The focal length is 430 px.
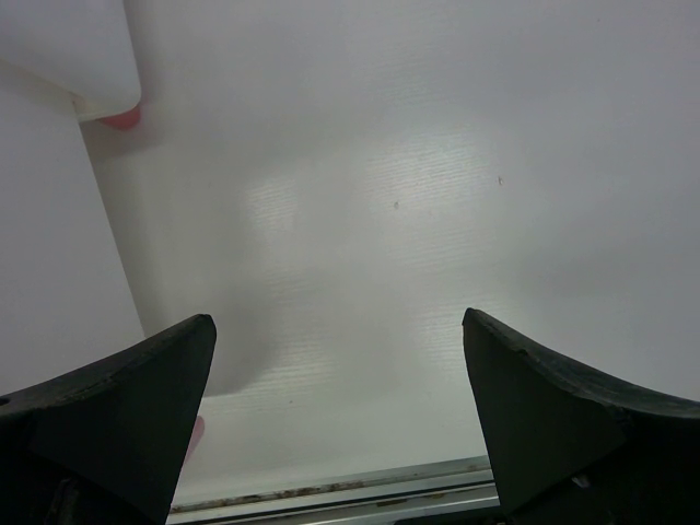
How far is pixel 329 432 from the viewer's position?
396 millimetres

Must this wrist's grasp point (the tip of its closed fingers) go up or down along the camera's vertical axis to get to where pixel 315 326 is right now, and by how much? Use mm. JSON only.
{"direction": "down", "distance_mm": 35}

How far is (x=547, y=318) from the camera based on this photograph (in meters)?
0.381

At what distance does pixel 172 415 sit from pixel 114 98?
249 mm

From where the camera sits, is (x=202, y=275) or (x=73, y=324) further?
(x=202, y=275)

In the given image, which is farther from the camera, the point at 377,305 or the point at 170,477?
the point at 377,305

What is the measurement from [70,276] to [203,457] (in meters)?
0.230

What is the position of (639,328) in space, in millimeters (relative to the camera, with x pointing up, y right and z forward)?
(-56, 255, 380)

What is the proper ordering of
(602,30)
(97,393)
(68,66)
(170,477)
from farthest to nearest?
(602,30) > (68,66) > (170,477) > (97,393)

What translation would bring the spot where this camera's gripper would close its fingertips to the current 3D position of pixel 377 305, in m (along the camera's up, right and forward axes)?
(-0.016, 0.028, 0.234)

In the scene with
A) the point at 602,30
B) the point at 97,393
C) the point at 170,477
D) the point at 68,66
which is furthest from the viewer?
the point at 602,30

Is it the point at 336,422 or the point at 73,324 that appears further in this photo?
the point at 336,422

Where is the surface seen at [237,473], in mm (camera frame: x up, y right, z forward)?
(-194, -107, 402)

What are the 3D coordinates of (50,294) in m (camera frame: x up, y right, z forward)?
(-0.016, -0.163, 0.231)

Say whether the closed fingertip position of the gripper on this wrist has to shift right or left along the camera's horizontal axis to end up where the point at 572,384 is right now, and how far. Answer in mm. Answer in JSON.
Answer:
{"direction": "right", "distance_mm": 47}

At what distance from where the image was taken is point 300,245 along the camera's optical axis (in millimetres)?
379

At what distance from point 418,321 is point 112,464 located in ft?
1.036

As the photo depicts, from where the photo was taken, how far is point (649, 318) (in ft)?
1.242

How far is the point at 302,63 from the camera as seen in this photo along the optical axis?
0.364m

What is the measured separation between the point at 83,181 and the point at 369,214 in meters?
0.213

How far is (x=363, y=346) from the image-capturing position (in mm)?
387

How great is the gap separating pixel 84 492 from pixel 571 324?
38.8 centimetres

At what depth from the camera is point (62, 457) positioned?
0.073 meters

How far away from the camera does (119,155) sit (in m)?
0.374

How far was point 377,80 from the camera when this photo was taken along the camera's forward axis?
36.4 cm

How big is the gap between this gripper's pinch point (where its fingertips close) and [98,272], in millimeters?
211

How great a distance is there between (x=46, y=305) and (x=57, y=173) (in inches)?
3.24
